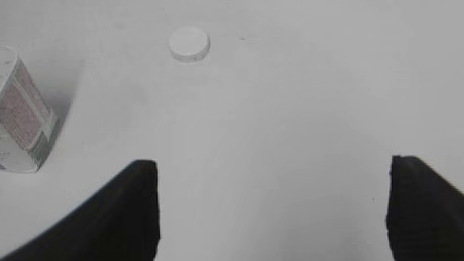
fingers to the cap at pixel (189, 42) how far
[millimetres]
It's 366 millimetres.

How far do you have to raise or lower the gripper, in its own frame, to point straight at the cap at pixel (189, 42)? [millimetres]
It's 71 millimetres down.

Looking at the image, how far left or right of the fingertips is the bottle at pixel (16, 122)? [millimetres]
From here, 187 millimetres to the left.

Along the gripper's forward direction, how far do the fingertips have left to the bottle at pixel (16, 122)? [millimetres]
211 millimetres ahead.

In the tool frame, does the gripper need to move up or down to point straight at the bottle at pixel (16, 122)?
You'd move down.

